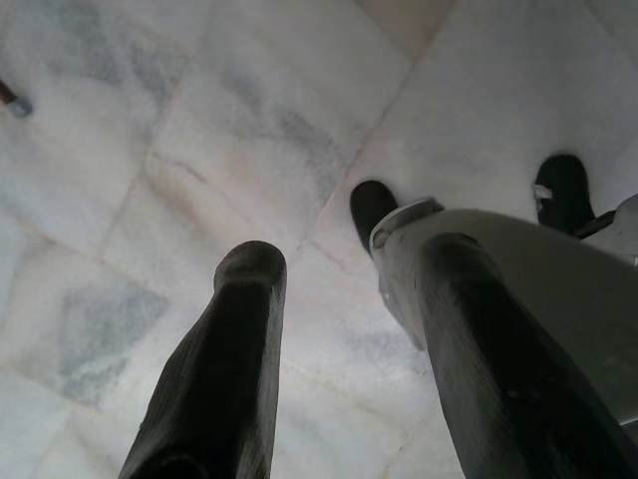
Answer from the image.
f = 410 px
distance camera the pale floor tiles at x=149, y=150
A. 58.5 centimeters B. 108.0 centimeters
A.
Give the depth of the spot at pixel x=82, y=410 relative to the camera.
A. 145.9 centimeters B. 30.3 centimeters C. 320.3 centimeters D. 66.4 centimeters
D.
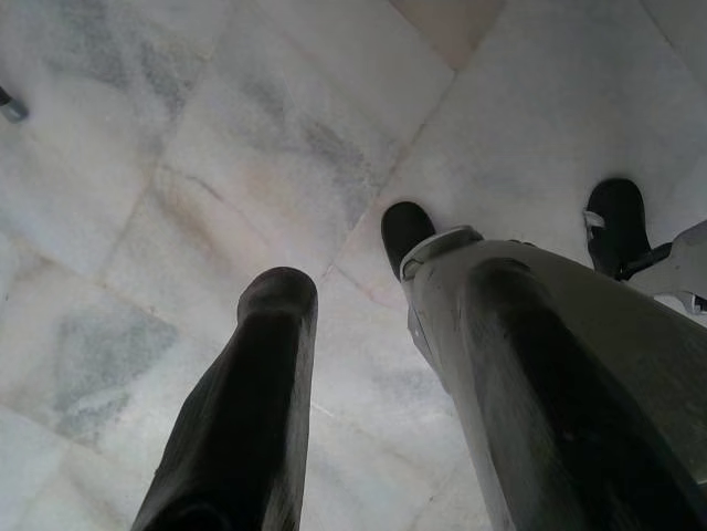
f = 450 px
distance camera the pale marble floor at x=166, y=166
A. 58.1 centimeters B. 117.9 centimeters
A.
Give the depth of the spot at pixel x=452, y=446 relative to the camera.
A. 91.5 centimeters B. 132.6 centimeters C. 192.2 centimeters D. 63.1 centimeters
D.
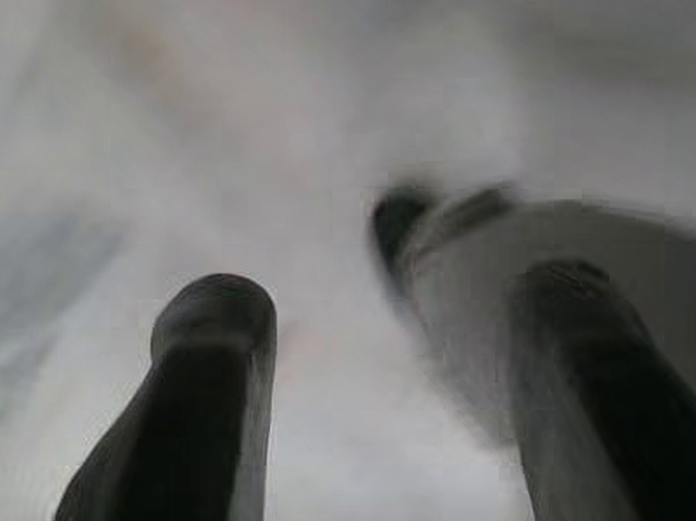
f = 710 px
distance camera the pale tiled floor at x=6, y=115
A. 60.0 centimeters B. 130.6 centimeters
A.
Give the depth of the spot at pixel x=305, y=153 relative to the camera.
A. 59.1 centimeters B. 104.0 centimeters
A.
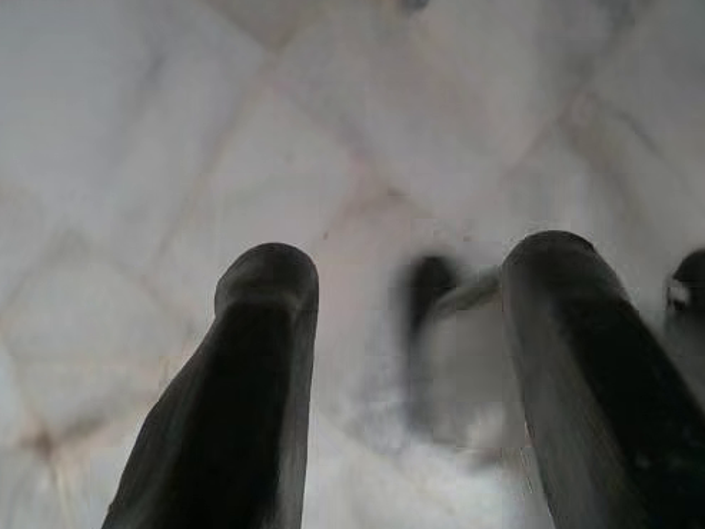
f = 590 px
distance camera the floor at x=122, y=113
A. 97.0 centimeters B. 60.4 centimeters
B.
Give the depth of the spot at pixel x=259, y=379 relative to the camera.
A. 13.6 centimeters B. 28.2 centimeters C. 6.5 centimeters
C.
